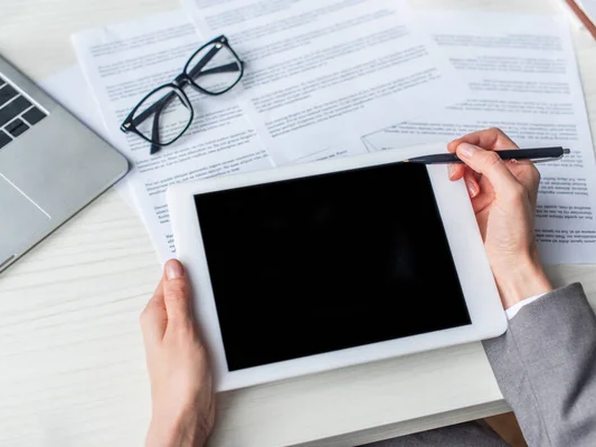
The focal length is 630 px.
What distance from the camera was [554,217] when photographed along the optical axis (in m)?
0.70

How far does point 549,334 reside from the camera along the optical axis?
1.97ft

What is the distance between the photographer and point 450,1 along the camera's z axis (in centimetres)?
84

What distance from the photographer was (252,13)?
32.4 inches

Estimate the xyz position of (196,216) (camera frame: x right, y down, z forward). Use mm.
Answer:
(-97, -7, 606)

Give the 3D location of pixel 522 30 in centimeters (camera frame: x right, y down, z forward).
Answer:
(30, -25, 83)

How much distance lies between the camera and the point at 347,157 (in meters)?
0.65

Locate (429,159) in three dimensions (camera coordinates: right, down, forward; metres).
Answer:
(0.13, -0.06, 0.64)

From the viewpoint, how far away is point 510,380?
601 mm

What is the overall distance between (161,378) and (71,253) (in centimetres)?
17

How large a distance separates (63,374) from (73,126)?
0.27 m

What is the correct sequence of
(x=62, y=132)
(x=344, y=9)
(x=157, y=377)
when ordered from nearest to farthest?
(x=157, y=377) < (x=62, y=132) < (x=344, y=9)

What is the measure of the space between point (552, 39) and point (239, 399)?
0.60 meters

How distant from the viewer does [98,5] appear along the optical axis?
2.66 feet

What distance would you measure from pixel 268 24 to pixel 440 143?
297 mm

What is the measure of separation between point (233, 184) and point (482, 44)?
41 cm

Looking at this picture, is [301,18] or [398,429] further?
[301,18]

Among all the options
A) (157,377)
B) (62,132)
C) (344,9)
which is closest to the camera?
(157,377)

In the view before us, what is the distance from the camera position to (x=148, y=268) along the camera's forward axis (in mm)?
656

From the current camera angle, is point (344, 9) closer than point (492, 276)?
No

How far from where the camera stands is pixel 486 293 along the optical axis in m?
0.61
